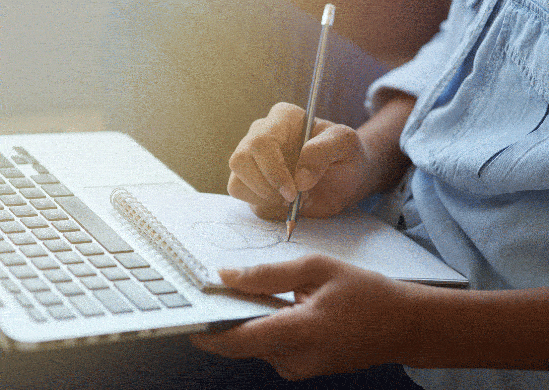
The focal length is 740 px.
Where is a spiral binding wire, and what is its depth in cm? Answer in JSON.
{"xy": [159, 235], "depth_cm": 46.2}
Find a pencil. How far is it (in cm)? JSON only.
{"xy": [312, 103], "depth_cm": 54.9}
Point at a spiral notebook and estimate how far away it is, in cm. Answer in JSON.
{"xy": [264, 240], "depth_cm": 50.6}
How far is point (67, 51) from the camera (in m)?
0.674
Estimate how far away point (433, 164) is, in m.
0.554
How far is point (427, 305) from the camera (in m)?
0.450
